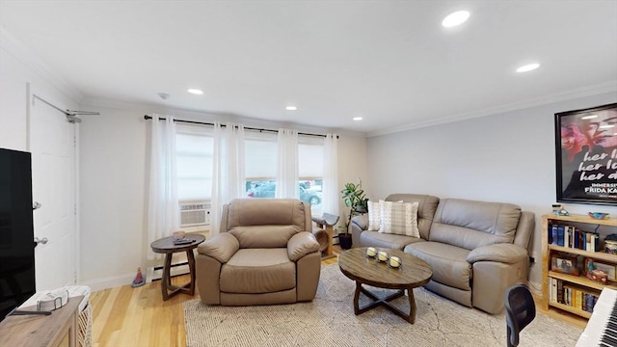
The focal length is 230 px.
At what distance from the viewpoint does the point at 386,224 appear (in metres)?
3.52

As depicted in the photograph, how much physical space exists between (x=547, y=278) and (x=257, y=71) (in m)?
3.50

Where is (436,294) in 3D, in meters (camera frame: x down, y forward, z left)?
(1.39, 2.63, -1.46)

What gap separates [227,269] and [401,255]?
6.12ft

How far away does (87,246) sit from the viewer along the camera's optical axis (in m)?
2.71

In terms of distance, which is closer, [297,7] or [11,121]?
[297,7]

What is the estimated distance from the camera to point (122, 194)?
2.89 m

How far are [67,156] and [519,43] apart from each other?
411cm

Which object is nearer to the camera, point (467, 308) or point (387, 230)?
point (467, 308)

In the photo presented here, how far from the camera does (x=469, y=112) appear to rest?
3250mm

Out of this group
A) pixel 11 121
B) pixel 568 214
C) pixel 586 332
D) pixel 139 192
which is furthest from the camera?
pixel 139 192

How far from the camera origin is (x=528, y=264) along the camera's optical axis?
8.78 ft

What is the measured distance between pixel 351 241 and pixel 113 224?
3.53 meters

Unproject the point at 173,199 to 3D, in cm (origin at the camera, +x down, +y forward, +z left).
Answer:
(34, 306, 180)

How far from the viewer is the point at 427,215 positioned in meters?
3.52

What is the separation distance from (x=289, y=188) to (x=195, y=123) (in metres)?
1.75

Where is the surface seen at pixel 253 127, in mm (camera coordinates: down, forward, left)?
(-736, 3699, 891)

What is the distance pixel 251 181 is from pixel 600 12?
3.71m

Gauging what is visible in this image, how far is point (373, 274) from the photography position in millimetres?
2125

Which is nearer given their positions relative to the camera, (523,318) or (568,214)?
(523,318)

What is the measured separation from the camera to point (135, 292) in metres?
2.70

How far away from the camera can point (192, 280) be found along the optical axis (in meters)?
2.61

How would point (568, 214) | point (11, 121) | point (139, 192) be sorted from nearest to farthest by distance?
point (11, 121) < point (568, 214) < point (139, 192)
